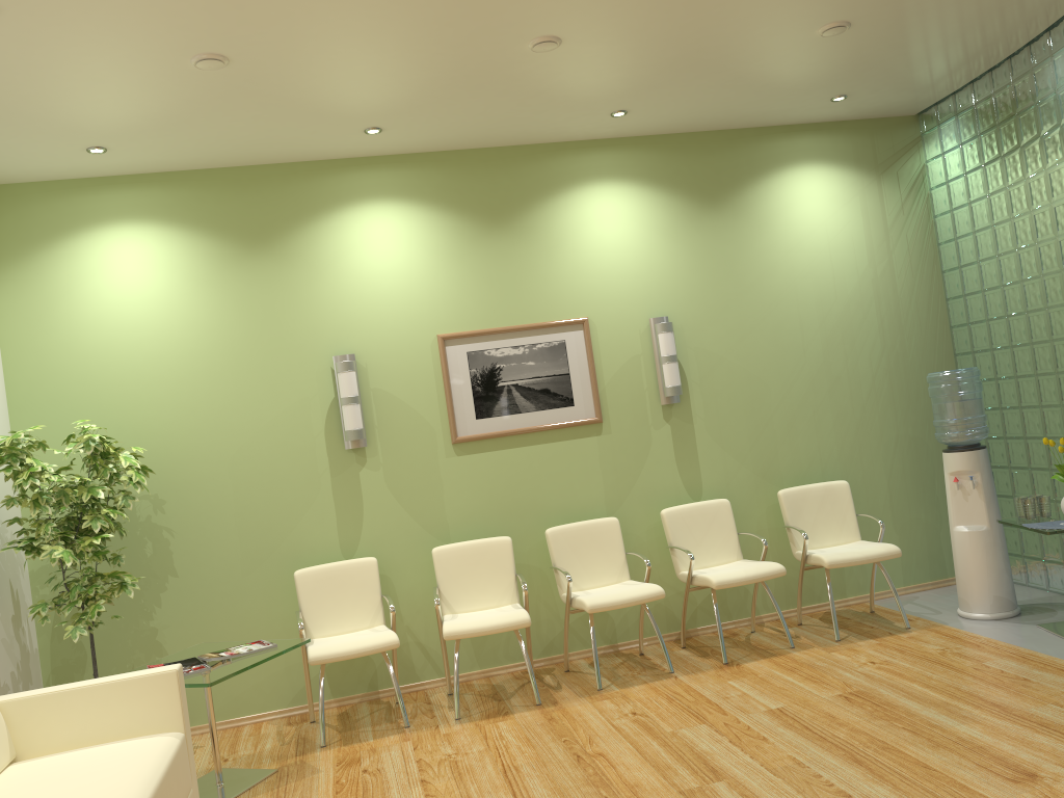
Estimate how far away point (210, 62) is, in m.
4.113
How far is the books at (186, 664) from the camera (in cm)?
437.4
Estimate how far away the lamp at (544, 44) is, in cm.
444.9
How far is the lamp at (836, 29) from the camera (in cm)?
477.3
